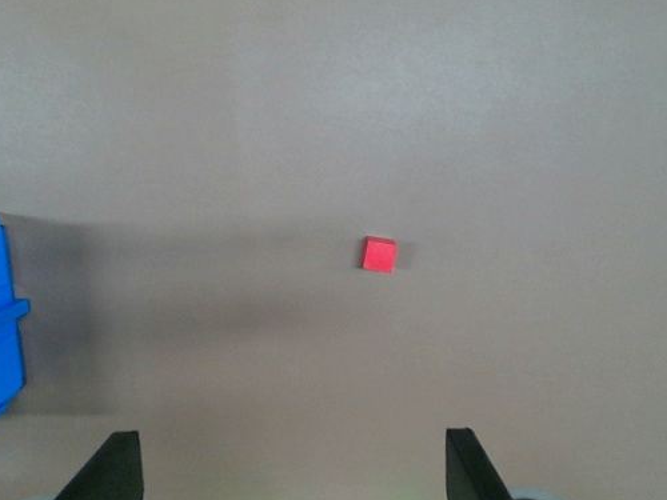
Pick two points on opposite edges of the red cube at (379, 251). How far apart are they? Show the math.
True size ≈ 4.0 cm
Edge pixels: (377, 271), (382, 238)
Size in pixels = √((382 - 377)² + (271 - 238)²) = 33 px
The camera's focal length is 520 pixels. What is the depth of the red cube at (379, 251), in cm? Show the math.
Depth = focal length × true size / size in pixels = 520 × 4.0 / 33 = 63.0 cm
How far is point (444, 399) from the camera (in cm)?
69.6
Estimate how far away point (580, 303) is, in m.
0.667
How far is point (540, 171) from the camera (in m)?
0.633
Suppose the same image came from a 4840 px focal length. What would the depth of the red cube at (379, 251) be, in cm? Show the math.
Depth = focal length × true size / size in pixels = 4840 × 4.0 / 33 = 586.7 cm
